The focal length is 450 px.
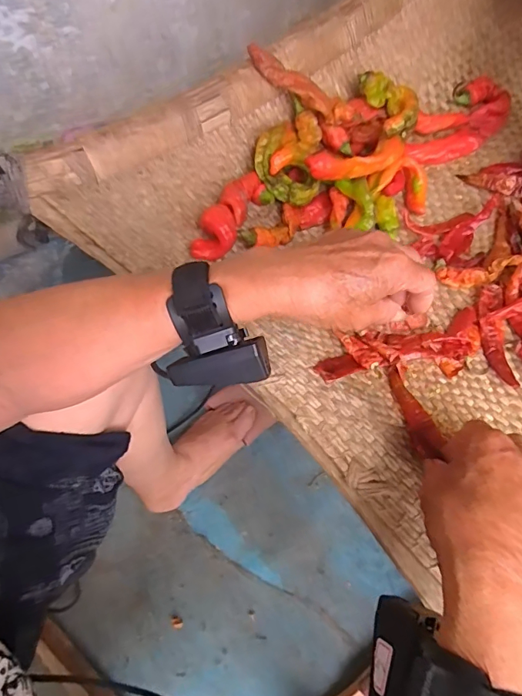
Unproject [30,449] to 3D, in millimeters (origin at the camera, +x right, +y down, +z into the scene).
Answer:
(-162, 71, 315)

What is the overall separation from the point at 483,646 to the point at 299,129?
1.421ft

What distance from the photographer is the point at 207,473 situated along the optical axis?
704 mm

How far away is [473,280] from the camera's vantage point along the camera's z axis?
16.08 inches

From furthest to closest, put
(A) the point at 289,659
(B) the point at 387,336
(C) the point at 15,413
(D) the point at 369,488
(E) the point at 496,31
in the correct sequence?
(A) the point at 289,659, (E) the point at 496,31, (B) the point at 387,336, (D) the point at 369,488, (C) the point at 15,413

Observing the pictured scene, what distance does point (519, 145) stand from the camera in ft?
1.637

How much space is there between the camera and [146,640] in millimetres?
637

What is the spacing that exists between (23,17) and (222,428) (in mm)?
660

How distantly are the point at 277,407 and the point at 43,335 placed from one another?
0.177 meters

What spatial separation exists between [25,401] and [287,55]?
1.271 ft

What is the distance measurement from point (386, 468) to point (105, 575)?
1.708ft

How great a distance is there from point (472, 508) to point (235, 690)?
1.825 feet

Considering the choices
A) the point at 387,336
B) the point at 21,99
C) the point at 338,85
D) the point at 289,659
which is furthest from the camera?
the point at 21,99

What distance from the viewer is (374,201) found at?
44.8 centimetres

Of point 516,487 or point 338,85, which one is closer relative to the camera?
point 516,487

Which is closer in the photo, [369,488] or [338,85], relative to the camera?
[369,488]

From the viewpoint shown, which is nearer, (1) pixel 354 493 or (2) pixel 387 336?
(1) pixel 354 493

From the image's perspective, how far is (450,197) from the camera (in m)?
0.471

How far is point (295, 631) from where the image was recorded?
0.634m

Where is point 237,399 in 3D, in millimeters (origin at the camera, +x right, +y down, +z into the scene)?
(-38, 83, 732)

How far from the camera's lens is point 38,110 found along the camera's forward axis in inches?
29.25

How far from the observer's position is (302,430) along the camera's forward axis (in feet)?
1.139

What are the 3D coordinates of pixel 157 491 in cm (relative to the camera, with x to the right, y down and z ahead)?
(-14.1, 19.6, 61.2)
